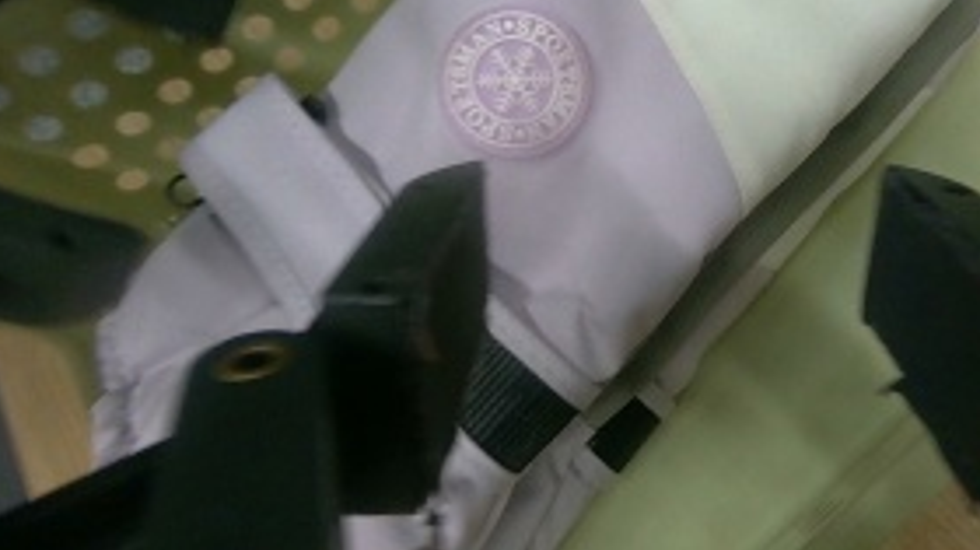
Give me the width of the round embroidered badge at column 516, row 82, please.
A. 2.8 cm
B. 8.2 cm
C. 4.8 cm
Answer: A. 2.8 cm
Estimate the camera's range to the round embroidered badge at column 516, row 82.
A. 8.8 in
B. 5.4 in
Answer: B. 5.4 in
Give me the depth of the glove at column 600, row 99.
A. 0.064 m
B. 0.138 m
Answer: B. 0.138 m
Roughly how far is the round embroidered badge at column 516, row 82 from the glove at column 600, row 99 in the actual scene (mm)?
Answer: 16 mm.
